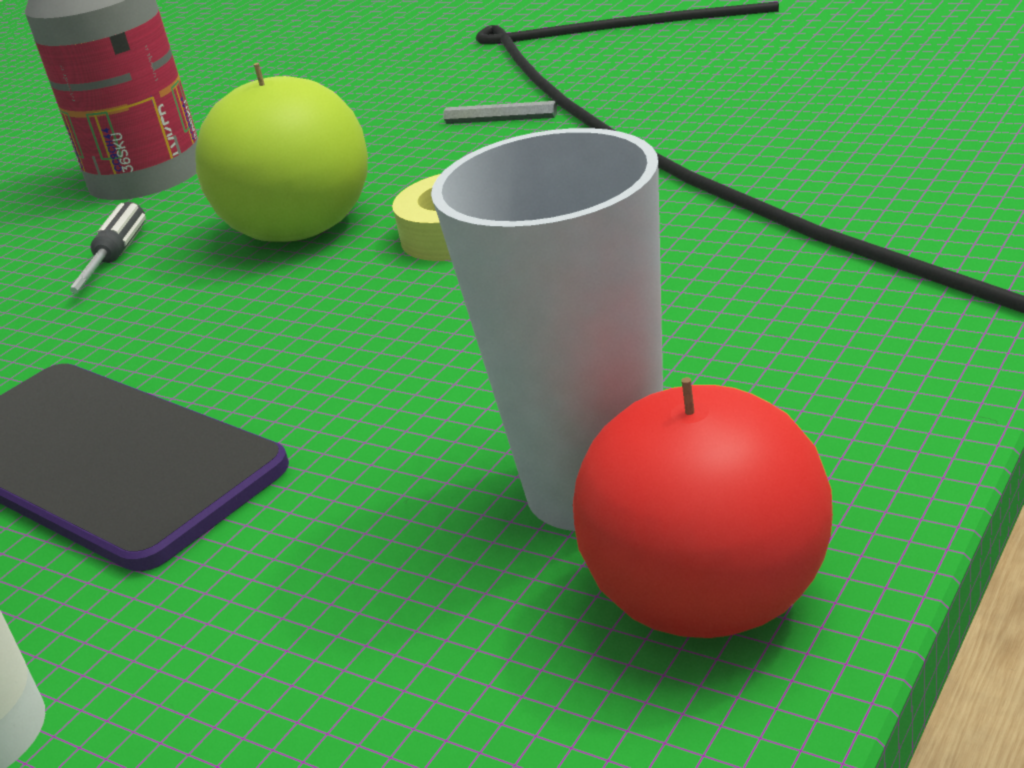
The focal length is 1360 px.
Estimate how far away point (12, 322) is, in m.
0.628
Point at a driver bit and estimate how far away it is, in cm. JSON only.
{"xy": [500, 112], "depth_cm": 73.7}
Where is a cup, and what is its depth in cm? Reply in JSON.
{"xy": [559, 290], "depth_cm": 37.4}
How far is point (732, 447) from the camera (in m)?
0.348
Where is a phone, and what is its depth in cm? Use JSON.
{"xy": [124, 465], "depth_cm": 49.1}
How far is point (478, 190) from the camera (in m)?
0.412
